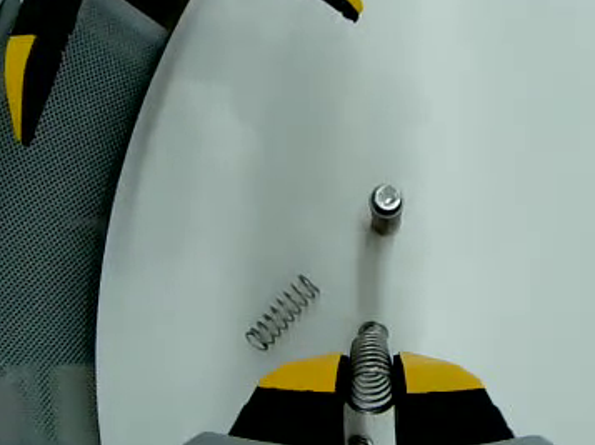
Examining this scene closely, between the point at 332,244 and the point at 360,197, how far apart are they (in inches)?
1.30

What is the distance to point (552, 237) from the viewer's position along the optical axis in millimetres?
175

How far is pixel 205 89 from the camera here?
9.97 inches

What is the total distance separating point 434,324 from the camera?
0.185 meters

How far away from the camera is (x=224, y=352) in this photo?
0.693 feet

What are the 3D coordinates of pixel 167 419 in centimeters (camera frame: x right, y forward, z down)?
(-10.0, 21.2, 14.0)

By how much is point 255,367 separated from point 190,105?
0.627 ft

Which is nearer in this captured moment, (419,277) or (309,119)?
(419,277)

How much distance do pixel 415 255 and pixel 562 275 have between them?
97 millimetres

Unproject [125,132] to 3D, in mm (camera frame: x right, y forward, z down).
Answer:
(-159, 285, -75)

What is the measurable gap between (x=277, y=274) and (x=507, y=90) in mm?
198

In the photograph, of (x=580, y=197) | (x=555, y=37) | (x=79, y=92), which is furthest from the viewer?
(x=79, y=92)

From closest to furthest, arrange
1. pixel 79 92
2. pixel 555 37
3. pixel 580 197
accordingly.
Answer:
1. pixel 580 197
2. pixel 555 37
3. pixel 79 92

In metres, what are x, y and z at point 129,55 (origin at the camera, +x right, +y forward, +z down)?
(-0.159, 0.264, -0.141)

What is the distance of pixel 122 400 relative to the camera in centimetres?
22.3

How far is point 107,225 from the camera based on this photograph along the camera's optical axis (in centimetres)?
27.8

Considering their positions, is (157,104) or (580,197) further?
(157,104)

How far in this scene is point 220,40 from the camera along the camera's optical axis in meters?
0.261

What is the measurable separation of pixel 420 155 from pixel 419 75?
0.061 meters

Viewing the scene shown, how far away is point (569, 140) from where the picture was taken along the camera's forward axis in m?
0.182

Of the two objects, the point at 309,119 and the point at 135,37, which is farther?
the point at 135,37

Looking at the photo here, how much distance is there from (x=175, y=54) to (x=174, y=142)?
0.289 ft

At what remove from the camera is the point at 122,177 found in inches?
10.04
